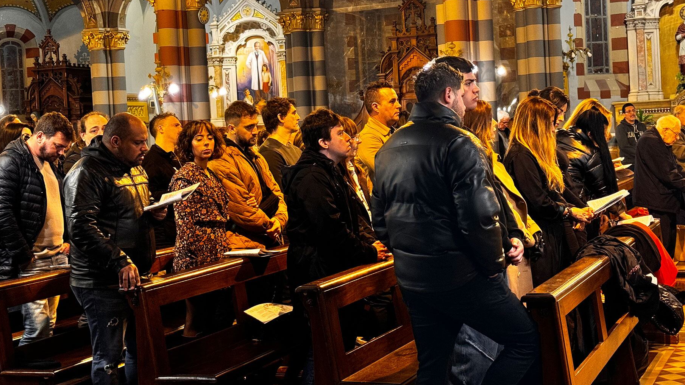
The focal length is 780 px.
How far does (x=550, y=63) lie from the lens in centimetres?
1472

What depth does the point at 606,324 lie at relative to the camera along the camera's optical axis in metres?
4.38

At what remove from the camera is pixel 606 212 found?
19.5 feet

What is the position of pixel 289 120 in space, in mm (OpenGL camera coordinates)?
(-407, 557, -6006)

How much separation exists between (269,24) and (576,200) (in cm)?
1592

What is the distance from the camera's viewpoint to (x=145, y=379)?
3.97 meters

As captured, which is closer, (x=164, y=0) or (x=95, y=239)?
(x=95, y=239)

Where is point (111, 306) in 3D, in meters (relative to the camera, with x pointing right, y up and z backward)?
(-1.20, -0.59, -4.02)

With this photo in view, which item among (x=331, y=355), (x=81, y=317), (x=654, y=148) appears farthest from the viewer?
(x=654, y=148)

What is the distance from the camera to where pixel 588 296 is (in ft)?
13.5

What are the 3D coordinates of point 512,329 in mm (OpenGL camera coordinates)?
(672, -540, -3073)

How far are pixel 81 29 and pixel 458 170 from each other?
64.8ft

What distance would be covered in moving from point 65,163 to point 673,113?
37.4ft

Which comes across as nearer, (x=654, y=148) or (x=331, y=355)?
(x=331, y=355)

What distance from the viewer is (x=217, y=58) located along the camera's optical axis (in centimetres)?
2020

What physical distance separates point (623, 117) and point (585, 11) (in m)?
6.15

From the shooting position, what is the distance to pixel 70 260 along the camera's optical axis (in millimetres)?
4090

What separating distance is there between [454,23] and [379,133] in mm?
7402

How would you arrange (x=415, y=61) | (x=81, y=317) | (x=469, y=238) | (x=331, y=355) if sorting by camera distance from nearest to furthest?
(x=469, y=238), (x=331, y=355), (x=81, y=317), (x=415, y=61)

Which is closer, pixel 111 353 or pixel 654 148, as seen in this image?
pixel 111 353

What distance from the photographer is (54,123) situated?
4716 millimetres

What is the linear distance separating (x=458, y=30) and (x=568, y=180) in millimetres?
7809

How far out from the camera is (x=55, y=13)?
819 inches
